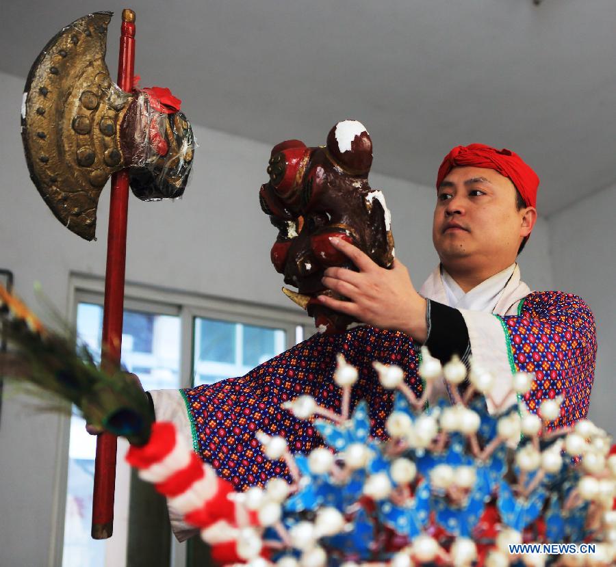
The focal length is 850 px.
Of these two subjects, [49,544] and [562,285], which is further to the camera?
[562,285]

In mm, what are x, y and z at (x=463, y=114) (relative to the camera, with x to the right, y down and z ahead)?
(656, -715, 3604)

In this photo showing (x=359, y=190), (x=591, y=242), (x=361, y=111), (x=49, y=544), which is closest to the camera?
(x=359, y=190)

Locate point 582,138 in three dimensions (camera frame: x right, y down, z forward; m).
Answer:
(1.22, -0.64, 3.78)

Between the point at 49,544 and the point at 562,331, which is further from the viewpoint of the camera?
the point at 49,544

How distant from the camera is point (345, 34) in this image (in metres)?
3.05

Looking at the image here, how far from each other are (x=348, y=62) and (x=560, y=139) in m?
1.14

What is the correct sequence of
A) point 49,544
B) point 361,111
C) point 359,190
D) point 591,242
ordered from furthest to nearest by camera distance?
1. point 591,242
2. point 361,111
3. point 49,544
4. point 359,190

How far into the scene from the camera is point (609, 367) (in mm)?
4059

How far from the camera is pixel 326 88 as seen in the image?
11.1ft

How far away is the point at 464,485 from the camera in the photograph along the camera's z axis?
24.9 inches

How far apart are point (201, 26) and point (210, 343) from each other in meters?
1.23

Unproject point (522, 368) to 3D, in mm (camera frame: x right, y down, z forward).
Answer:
(264, 105, 1048)

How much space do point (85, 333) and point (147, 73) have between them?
1.03 m

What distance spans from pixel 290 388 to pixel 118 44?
2.19 m

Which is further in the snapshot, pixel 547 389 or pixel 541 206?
pixel 541 206

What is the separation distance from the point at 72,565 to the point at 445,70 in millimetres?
2253

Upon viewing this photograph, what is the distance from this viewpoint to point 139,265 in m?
3.31

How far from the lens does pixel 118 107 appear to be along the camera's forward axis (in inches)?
47.4

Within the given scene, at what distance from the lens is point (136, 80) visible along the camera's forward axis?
1.27 m

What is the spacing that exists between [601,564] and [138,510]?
2.52 meters

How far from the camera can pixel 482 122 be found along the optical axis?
366 cm

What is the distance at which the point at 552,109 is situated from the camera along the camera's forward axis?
3.55m
